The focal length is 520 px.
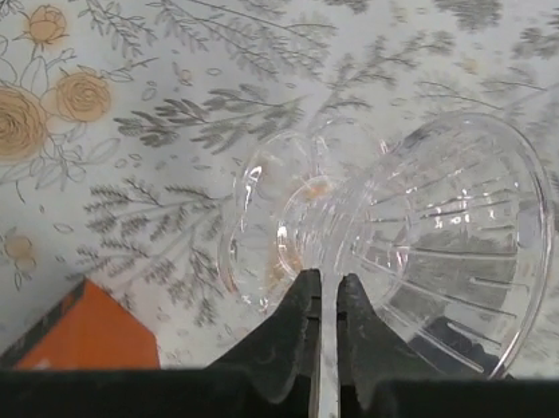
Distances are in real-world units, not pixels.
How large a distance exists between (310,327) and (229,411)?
0.07 metres

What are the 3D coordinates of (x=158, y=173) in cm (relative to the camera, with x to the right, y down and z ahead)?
(-6.9, -2.0, 31.2)

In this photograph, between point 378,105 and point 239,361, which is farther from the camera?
point 378,105

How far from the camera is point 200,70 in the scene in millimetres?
310

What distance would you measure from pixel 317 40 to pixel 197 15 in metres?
0.07

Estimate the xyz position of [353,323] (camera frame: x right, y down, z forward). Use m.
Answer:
(0.014, 0.022, 0.099)

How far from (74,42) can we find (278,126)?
0.12 metres

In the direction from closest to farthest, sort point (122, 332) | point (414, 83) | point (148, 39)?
point (122, 332) < point (148, 39) < point (414, 83)

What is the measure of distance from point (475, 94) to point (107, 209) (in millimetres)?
257

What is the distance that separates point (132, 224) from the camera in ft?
1.02

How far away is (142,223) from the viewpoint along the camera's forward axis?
0.31m

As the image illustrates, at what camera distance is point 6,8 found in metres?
0.28

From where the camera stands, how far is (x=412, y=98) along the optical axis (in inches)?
13.79

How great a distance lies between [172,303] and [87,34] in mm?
159

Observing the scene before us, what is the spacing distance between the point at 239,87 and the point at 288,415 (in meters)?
0.29

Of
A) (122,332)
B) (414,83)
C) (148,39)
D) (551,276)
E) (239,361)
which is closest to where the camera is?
(239,361)

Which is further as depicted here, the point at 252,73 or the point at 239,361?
the point at 252,73

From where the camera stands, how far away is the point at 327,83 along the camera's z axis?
0.33 metres

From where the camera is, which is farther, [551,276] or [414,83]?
[551,276]

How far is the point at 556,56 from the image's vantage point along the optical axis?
380mm

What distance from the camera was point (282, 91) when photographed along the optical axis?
0.33m

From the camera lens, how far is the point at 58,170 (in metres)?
0.30

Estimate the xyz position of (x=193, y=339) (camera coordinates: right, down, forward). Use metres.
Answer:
(-0.053, 0.081, 0.330)
